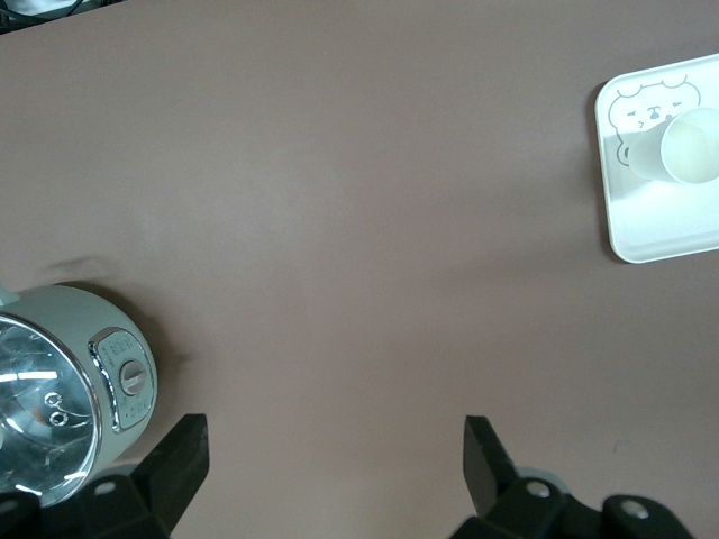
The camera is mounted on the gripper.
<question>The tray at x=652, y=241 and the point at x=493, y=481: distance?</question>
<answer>~0.529 m</answer>
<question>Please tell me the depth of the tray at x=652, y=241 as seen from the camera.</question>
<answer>~0.526 m</answer>
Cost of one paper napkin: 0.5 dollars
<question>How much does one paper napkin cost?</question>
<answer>One paper napkin costs 0.5 dollars.</answer>
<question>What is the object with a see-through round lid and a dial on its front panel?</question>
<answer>It looks like a small kitchen appliance, probably an electric cooker.</answer>
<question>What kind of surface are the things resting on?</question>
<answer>They are on a plain, smooth, brownish-grey surface.</answer>
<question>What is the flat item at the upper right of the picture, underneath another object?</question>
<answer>A white tray</answer>
